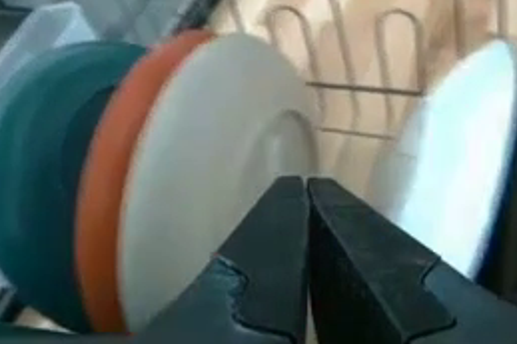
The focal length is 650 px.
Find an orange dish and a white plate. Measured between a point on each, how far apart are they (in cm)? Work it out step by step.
Orange dish: pixel (136, 93), depth ≈ 31.4 cm
White plate: pixel (230, 135), depth ≈ 31.4 cm
Gap in the image plane ≈ 5.0 cm
Depth gap = 31.4 − 31.4 = 0.0 cm
Straight-line distance = √(gap in the image plane² + depth gap²) = √(5.0² + 0.0²) = 5.0 cm
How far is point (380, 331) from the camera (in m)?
0.067
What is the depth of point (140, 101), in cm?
31.1
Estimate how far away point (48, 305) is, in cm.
35.2
